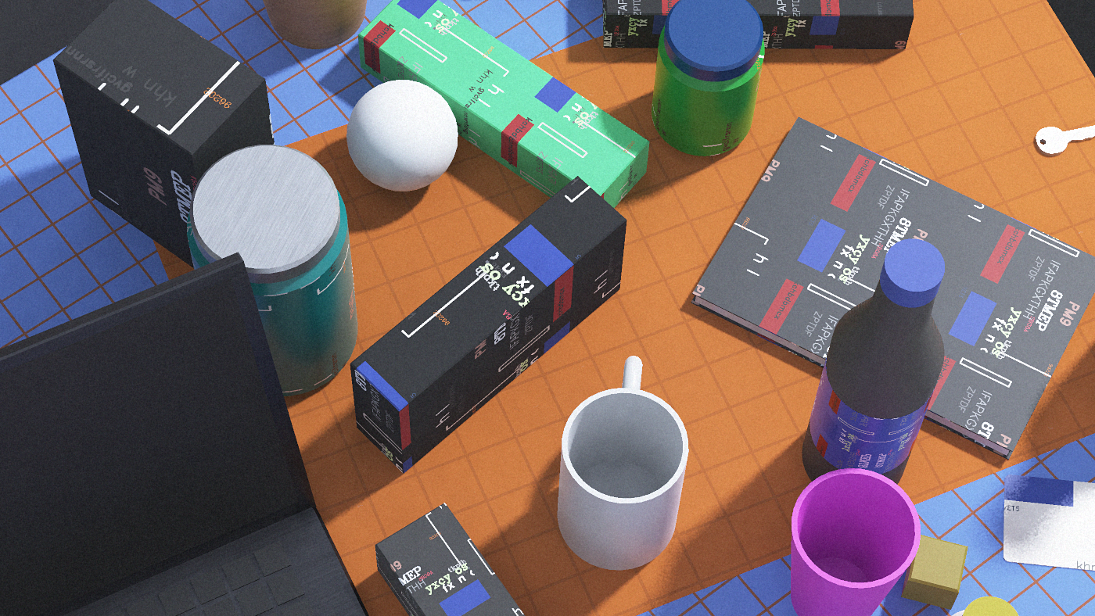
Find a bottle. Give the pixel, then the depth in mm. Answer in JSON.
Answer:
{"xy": [880, 370], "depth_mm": 1291}

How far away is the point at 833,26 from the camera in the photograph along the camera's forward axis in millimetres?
1546

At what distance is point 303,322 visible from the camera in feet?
4.491

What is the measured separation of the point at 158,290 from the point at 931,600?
46.5 cm

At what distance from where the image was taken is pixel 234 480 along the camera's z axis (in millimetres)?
1364

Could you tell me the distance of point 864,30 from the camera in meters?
1.551

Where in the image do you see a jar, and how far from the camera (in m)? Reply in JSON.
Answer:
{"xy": [283, 255], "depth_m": 1.321}

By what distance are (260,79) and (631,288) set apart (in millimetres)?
264

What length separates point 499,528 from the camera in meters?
1.414

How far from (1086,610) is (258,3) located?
24.86 inches

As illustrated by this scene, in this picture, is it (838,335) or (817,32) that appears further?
(817,32)

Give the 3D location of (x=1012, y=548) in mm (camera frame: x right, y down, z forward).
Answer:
(264, 137, 1415)

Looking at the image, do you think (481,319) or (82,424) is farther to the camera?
(481,319)

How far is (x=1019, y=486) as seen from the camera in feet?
4.700

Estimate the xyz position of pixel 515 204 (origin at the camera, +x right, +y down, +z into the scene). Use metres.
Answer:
(-0.019, -0.063, 1.512)

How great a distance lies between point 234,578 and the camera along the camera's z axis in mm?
1383

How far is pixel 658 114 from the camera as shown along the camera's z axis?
1.515 m

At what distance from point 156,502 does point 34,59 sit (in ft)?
1.823
